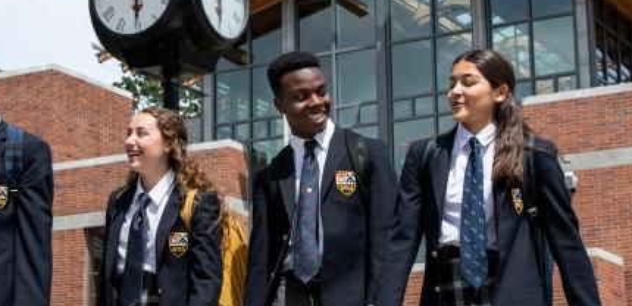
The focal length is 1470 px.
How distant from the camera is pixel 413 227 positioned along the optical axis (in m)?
5.94

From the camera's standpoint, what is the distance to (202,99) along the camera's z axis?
37395 mm

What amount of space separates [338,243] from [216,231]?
1.86 feet

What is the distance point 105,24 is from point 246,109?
23071 millimetres

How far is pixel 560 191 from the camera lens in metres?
5.81

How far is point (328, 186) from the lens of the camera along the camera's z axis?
623 cm

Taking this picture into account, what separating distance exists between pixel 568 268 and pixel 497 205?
361 mm

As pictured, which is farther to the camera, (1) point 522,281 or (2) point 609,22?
(2) point 609,22

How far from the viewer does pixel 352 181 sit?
6257mm

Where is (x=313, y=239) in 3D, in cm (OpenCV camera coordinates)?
(-1, 36, 610)

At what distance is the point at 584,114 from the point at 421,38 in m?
5.50

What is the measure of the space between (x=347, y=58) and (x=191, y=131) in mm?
7160

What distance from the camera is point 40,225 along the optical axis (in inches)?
236

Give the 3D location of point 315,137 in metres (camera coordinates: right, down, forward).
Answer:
(0.00, -0.07, 6.36)

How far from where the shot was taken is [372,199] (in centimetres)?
628

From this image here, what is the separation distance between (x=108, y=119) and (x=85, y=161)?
7377 mm

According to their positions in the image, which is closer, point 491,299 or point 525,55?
point 491,299

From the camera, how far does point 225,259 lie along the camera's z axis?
6.42 metres

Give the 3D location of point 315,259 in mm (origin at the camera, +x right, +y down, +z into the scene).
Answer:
(-3, 439, 6045)

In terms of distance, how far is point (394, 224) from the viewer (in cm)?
601

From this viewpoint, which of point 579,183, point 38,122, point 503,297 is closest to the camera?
point 503,297

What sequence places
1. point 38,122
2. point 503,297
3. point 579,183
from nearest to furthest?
point 503,297 < point 579,183 < point 38,122

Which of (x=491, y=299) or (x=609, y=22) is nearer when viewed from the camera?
(x=491, y=299)
